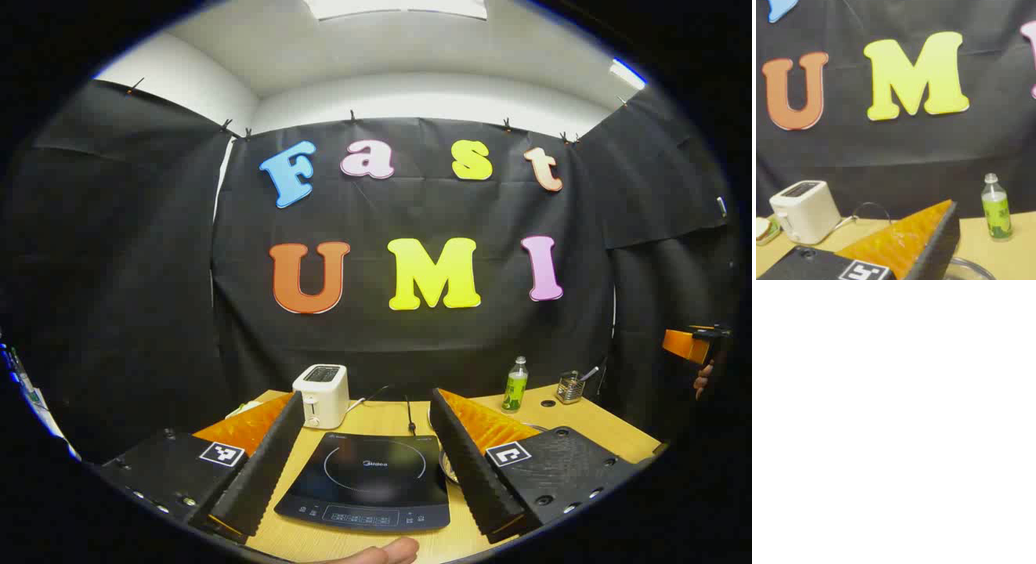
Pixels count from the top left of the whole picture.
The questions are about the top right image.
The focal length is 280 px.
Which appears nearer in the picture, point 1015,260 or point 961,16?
point 1015,260

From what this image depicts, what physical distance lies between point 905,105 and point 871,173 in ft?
1.020

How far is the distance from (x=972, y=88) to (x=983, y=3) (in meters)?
0.374

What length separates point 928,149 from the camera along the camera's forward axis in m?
0.982

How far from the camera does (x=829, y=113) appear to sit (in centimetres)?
106.4

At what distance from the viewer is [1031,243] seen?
60.8 cm

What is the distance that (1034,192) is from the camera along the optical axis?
905mm

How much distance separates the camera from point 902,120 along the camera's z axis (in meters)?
1.001

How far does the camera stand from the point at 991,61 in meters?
0.898

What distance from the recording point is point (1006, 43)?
0.877 metres

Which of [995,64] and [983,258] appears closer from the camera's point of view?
[983,258]

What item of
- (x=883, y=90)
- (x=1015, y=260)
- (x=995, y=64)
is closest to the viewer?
(x=1015, y=260)

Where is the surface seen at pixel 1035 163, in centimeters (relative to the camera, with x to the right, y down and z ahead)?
(48.0, 10.6, 88.9)

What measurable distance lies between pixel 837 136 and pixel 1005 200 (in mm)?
672

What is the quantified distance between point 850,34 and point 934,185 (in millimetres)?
697

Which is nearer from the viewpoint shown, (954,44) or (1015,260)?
(1015,260)

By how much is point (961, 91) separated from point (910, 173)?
37.9cm

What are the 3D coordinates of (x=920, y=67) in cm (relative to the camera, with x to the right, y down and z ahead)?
(8.0, -28.5, 96.0)

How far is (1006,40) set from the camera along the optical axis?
2.868 ft

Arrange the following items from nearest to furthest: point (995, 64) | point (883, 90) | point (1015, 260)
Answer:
point (1015, 260)
point (995, 64)
point (883, 90)

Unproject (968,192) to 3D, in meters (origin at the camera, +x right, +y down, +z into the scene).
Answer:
(0.245, 0.214, 0.963)

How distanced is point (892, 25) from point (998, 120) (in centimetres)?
55.4

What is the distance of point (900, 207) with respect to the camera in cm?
104.1
